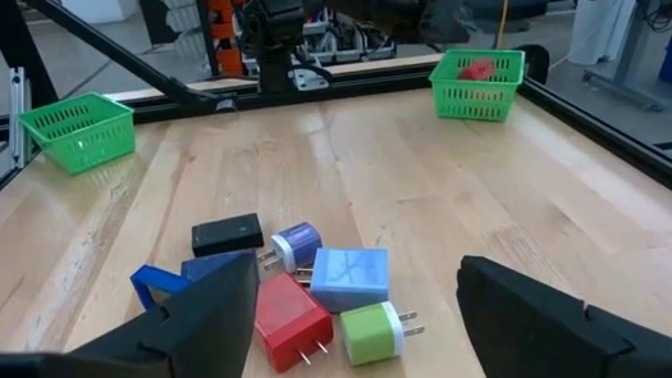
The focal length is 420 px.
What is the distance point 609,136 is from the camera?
47.8 cm

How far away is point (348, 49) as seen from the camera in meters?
2.248

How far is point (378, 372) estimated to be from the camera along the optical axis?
25.9cm

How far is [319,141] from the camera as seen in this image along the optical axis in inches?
21.51

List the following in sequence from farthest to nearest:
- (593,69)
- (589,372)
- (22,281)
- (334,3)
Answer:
(593,69) > (334,3) > (22,281) > (589,372)

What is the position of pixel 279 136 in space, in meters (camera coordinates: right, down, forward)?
(-0.079, -0.072, 0.571)

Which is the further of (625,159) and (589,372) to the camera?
(625,159)

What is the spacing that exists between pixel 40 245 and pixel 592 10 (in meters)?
3.723

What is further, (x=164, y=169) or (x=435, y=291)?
(x=164, y=169)

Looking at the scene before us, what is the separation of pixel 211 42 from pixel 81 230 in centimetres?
243.0

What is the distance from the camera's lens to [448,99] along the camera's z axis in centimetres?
57.3

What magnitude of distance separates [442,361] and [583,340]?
0.722 feet

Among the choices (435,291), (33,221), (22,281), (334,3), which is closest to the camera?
(435,291)

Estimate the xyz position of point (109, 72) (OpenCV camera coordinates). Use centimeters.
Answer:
(-196.0, -100.6, 348.7)

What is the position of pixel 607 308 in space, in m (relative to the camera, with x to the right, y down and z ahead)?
(0.187, 0.082, 0.291)

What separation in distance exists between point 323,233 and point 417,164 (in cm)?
16.0

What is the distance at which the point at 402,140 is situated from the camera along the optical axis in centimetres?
53.4

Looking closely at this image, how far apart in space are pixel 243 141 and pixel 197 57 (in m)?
2.413

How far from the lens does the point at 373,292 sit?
284mm

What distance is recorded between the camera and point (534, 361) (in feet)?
0.243

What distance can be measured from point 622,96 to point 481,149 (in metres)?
2.871

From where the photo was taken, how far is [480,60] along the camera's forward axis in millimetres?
647

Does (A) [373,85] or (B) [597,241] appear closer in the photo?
(B) [597,241]
